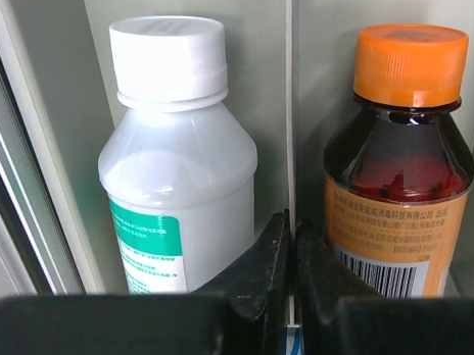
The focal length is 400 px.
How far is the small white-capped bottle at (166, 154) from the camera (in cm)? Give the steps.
Real span ~ 4.4 cm
Edge pixels: (100, 154), (255, 154)
Span in pixels = 255 - 100 = 155 px
Depth = focal length * real span / span in pixels = 400 * 4.4 / 155 = 11.4 cm
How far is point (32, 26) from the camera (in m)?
0.106
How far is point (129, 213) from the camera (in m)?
0.110
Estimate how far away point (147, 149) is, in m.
0.106
